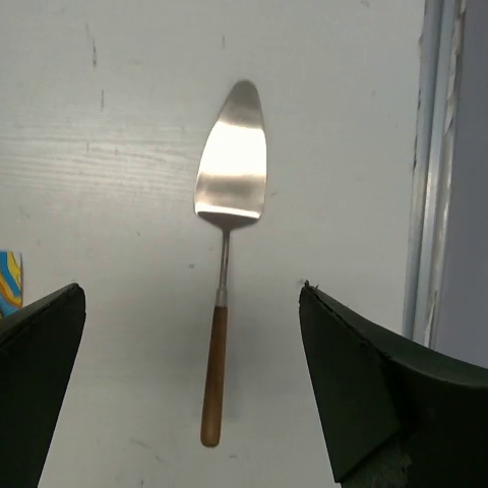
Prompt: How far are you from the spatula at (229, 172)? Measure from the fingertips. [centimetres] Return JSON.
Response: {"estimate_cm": 20.4}

